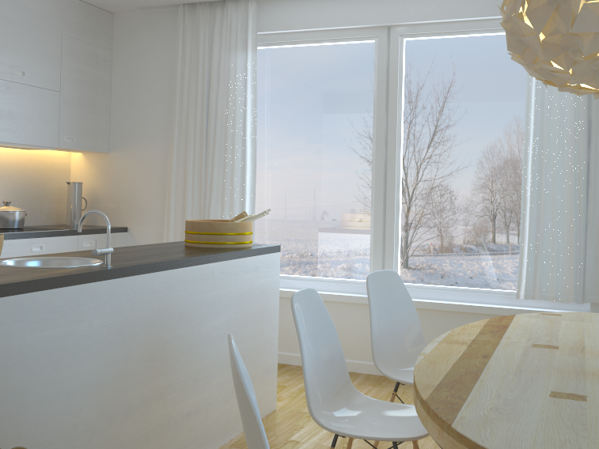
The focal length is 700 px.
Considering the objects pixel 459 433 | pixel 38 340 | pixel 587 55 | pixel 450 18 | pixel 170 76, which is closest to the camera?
pixel 459 433

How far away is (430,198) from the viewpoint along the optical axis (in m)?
4.87

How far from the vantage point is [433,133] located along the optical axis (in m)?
4.84

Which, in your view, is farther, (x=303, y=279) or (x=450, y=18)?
(x=303, y=279)

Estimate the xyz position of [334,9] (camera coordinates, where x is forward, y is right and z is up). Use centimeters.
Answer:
(499, 25, 156)

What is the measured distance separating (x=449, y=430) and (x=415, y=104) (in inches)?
140

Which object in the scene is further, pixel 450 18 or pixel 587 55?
pixel 450 18

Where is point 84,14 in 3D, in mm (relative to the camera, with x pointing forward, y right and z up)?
(5379, -1670, 1630)

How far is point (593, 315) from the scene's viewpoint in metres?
3.22

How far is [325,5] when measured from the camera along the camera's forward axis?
5015 millimetres

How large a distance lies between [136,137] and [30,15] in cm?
124

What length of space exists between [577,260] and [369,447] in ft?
5.94

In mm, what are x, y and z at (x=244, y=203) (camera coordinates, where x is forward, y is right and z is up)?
(5205, -405, 157)

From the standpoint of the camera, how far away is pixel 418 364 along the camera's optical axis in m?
2.19

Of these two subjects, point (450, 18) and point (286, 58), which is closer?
point (450, 18)

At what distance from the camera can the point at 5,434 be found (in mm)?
2180

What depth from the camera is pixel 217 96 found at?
5260 mm

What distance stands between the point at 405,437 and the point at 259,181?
3.32 metres

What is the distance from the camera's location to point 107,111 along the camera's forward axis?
5699mm

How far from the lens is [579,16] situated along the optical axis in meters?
2.01

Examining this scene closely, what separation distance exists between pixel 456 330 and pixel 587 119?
2.20 m

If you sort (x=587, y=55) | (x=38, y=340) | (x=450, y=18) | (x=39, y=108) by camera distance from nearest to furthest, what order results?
(x=587, y=55)
(x=38, y=340)
(x=450, y=18)
(x=39, y=108)

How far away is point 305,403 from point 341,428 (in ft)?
6.27
